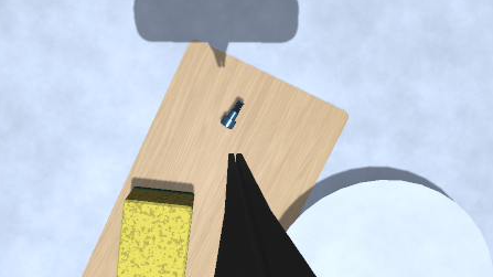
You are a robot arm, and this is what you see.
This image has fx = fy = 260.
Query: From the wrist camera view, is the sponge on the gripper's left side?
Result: yes
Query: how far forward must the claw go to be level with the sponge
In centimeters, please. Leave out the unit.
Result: 12.4
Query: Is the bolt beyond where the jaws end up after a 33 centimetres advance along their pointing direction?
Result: no
